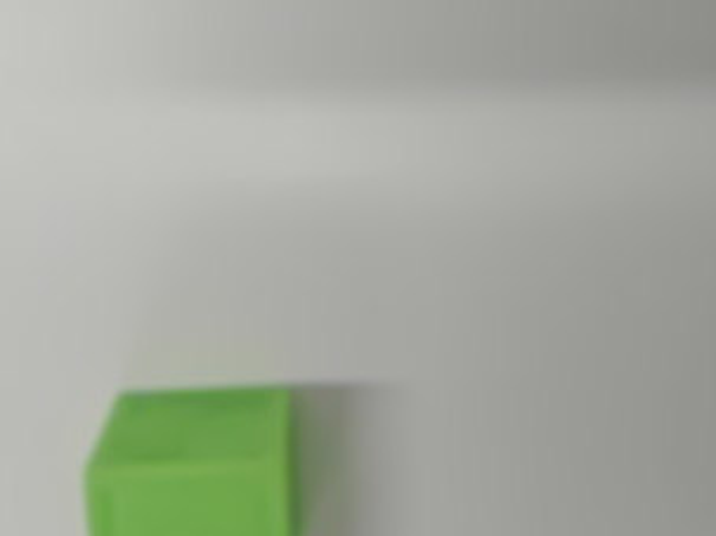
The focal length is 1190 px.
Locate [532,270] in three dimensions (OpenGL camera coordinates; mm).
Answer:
(51, -1, -352)

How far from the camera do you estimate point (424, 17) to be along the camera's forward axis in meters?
0.330

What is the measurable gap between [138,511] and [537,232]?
5.37 inches

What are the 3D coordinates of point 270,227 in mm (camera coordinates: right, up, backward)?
(-26, 12, -348)

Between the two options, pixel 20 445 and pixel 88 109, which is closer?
pixel 88 109

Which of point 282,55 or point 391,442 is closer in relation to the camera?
point 282,55

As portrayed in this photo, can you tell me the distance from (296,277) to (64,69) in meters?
0.089

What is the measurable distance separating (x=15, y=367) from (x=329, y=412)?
0.096 meters

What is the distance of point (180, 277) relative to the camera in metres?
0.352

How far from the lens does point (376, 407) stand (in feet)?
1.197

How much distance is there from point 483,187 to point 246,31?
0.081m

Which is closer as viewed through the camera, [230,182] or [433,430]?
[230,182]

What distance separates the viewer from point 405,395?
364 millimetres

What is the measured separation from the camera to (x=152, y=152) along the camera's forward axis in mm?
340

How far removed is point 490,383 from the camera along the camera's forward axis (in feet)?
1.191

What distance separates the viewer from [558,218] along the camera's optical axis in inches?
13.69

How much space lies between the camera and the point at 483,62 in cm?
33.4

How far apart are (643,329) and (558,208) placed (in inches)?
1.79

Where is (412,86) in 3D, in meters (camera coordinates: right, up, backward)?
(0.015, 0.051, -0.336)

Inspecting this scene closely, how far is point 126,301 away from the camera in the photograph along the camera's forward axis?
1.162 ft

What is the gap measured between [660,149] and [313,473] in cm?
14.2
